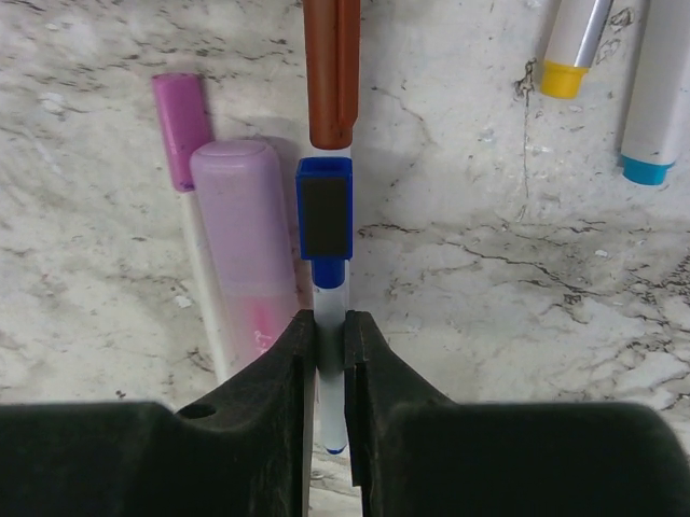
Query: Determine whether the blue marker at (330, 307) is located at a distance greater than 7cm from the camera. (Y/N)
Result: Y.
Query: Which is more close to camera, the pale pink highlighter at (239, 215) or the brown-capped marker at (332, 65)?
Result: The brown-capped marker.
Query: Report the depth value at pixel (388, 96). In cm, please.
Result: 12.4cm.
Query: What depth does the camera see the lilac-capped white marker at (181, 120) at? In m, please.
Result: 0.126m.
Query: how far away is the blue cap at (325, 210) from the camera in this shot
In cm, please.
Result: 11.2cm.
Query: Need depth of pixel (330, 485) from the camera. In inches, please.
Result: 8.6in.
